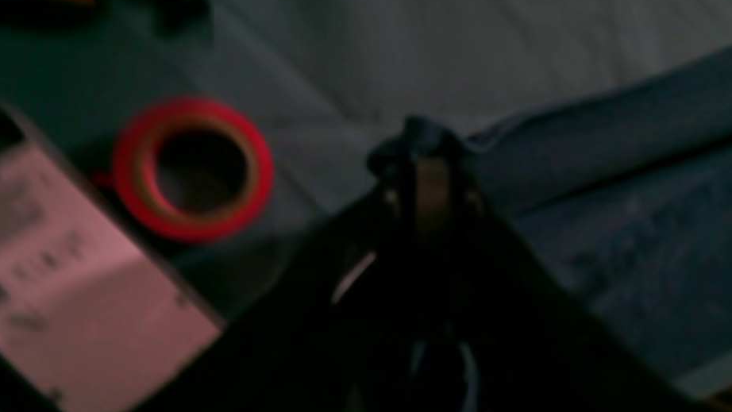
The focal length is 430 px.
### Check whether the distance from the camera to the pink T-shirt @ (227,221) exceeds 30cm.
No pink T-shirt visible

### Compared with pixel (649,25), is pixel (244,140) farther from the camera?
No

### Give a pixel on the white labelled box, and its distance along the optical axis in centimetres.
(45,275), 13.8cm

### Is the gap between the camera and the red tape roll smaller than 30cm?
Yes

